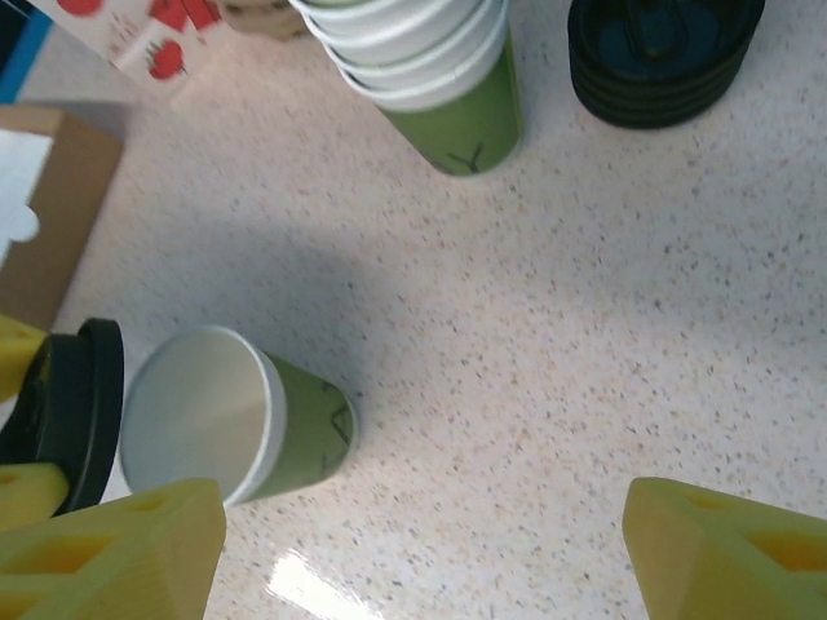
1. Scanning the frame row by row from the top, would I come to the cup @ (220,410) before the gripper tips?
yes
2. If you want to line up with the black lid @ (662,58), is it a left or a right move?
right
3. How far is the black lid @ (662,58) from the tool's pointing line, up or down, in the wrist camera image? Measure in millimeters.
77 up
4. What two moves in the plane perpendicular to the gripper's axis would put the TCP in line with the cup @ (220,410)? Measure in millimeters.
88 left; 63 down
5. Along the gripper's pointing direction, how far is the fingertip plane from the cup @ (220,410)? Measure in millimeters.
112
